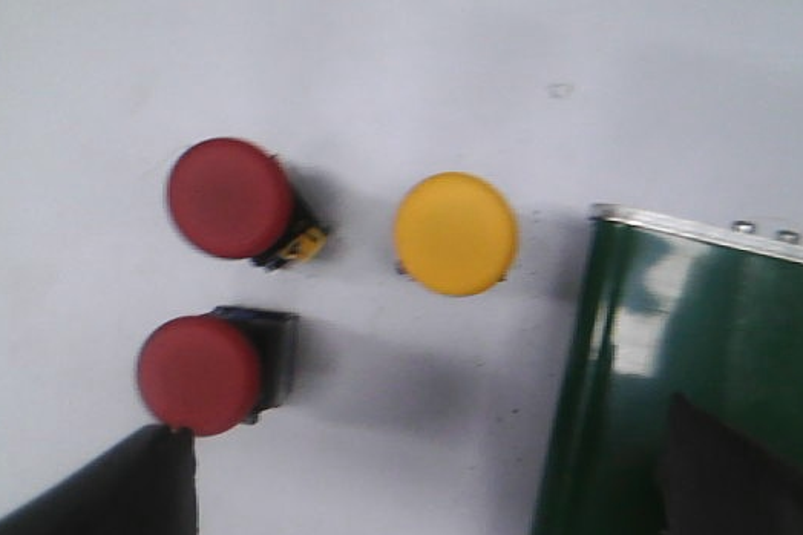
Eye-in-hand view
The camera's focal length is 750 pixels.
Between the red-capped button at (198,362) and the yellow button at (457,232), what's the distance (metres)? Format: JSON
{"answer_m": 0.089}
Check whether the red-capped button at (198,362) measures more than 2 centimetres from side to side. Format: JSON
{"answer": true}
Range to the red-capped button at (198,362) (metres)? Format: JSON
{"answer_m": 0.233}
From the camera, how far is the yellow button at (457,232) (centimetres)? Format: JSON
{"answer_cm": 22.9}
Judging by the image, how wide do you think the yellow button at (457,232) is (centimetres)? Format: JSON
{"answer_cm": 3.8}
